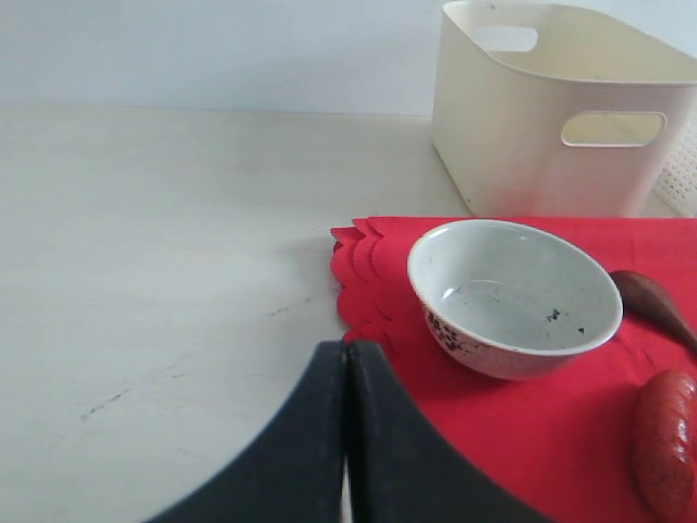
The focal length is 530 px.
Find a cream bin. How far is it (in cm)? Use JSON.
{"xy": [555, 121], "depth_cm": 38.9}
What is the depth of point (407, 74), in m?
0.649
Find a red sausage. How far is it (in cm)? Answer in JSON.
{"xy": [667, 441], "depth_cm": 26.8}
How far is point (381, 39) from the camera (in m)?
0.623
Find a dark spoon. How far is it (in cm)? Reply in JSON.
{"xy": [653, 306], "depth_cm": 37.1}
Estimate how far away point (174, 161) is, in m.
0.551
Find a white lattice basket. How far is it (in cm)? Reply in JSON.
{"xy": [685, 175], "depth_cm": 52.0}
